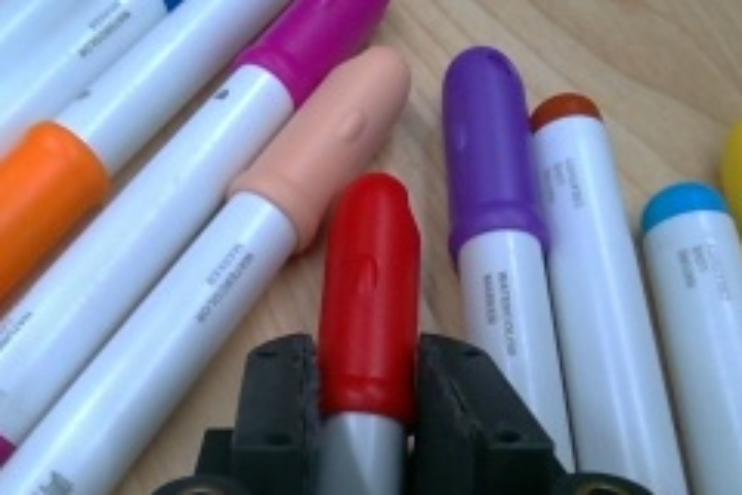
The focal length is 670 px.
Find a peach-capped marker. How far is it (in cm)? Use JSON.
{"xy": [273, 236], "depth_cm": 11.6}
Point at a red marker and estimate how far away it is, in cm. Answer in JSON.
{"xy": [369, 283], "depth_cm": 9.2}
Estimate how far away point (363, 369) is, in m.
0.088
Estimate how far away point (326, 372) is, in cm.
9.0
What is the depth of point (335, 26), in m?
0.135
